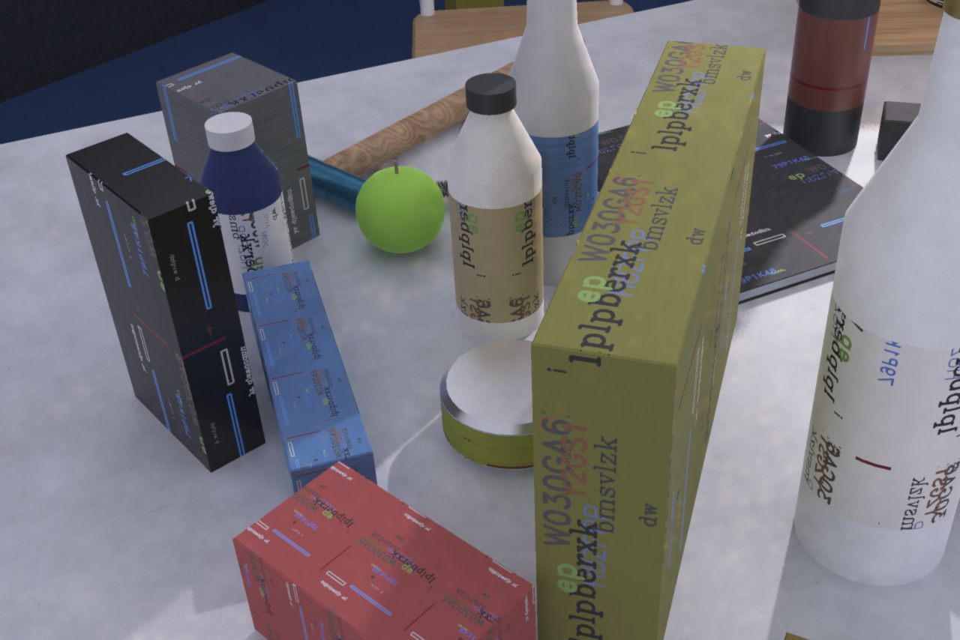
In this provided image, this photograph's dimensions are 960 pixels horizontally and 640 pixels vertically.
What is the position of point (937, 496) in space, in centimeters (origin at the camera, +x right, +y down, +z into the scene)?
(21.5, 8.3, 54.1)

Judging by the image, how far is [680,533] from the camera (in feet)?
1.84

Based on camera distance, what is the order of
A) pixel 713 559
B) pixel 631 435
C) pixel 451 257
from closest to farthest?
pixel 631 435
pixel 713 559
pixel 451 257

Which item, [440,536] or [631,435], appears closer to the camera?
[631,435]

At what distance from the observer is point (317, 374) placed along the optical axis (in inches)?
26.30

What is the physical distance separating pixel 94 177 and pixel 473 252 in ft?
0.76

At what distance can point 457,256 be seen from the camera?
729 millimetres

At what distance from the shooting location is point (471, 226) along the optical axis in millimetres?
704

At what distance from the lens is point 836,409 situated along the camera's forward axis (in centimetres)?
53.5

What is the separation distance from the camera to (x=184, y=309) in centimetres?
59.9

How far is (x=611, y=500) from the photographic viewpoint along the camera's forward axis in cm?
47.5

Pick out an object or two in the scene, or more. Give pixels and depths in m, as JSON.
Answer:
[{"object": "box", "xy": [305, 375], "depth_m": 0.667}]

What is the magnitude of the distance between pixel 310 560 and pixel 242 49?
3063mm

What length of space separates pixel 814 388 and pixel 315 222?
380mm

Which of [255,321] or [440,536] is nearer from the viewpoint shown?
[440,536]

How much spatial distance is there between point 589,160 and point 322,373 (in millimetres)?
229

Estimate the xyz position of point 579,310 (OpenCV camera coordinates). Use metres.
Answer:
(0.039, -0.004, 0.454)

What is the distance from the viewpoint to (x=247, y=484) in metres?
0.65
